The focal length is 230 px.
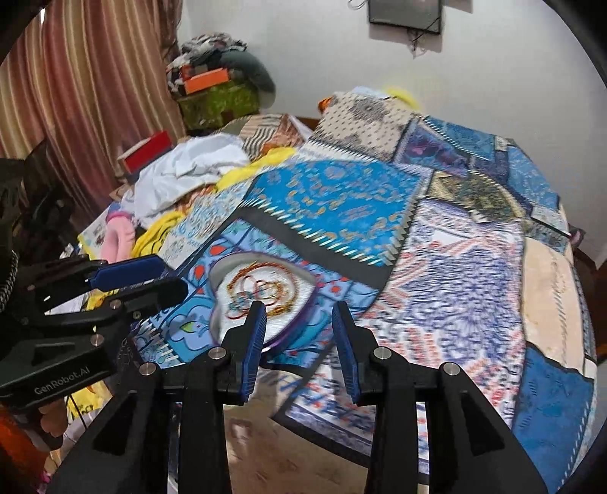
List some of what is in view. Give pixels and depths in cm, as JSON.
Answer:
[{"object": "jewelry", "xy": [261, 290], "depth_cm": 20.5}, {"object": "tray", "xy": [301, 322], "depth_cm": 18.3}]

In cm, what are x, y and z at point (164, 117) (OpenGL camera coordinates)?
(-97.6, 99.7, -133.5)

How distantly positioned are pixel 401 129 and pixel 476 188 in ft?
0.883

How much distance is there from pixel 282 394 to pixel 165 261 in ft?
0.916

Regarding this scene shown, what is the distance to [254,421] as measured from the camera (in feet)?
0.383

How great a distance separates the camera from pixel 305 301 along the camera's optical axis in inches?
7.26

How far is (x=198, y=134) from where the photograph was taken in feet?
4.866

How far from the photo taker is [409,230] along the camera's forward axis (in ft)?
0.866

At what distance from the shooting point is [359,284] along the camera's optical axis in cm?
22.9

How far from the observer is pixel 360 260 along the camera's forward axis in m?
0.250

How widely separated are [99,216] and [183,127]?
44.04 inches

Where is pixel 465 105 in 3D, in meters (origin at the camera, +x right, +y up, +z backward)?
(0.965, 0.828, -0.871)

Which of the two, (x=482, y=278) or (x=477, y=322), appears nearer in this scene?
(x=477, y=322)

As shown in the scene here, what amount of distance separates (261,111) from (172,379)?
77.91 inches

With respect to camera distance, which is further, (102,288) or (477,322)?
(477,322)

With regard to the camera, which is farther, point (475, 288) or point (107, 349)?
point (475, 288)

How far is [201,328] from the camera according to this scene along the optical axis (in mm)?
203

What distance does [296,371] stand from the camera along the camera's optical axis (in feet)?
0.479
